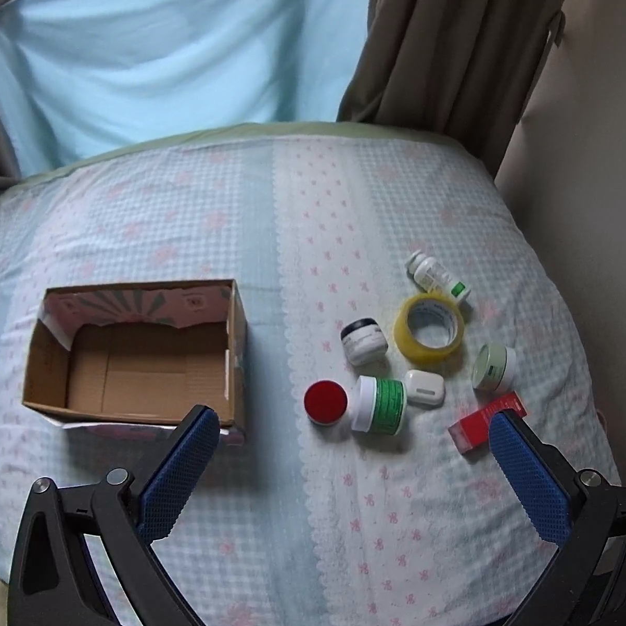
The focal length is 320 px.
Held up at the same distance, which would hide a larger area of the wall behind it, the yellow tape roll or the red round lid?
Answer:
the yellow tape roll
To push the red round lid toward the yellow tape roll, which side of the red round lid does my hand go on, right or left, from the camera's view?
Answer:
left
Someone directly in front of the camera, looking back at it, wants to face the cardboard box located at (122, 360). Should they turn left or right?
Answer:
right
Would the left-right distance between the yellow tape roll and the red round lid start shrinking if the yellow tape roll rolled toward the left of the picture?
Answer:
yes
